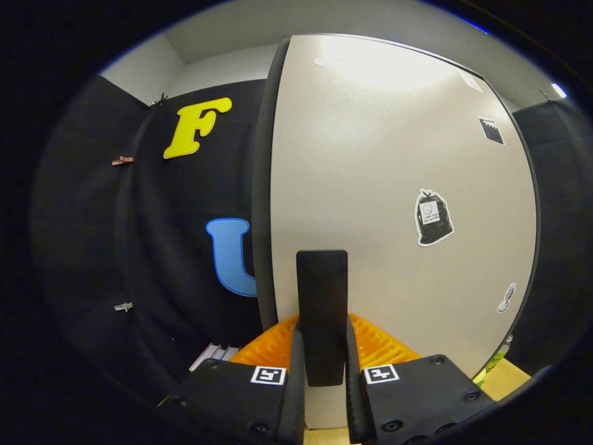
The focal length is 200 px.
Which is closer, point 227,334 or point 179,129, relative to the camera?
point 227,334

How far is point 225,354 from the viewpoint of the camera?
0.36 m

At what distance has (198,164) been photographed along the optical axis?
694mm

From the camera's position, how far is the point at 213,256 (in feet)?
2.16

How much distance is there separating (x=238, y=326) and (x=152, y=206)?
0.62 m

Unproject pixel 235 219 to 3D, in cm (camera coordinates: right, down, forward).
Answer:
(-20.8, -1.4, 66.8)

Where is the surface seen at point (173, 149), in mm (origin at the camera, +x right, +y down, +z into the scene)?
(-542, -357, 702)

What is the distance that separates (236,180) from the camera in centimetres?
68.4

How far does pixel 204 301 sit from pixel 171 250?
0.24 metres

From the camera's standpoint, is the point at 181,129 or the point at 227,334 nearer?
the point at 227,334

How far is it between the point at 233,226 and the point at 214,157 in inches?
12.57

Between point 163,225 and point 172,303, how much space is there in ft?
1.12

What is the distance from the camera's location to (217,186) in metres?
0.68

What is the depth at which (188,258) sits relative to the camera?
654 millimetres

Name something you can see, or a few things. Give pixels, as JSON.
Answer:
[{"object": "black handle", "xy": [322, 309]}, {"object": "bag sticker", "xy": [433, 217]}, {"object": "pale door", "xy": [382, 185]}]

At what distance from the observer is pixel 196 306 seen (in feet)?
2.08

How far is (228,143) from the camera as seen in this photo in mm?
702

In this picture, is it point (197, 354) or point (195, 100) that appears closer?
point (197, 354)
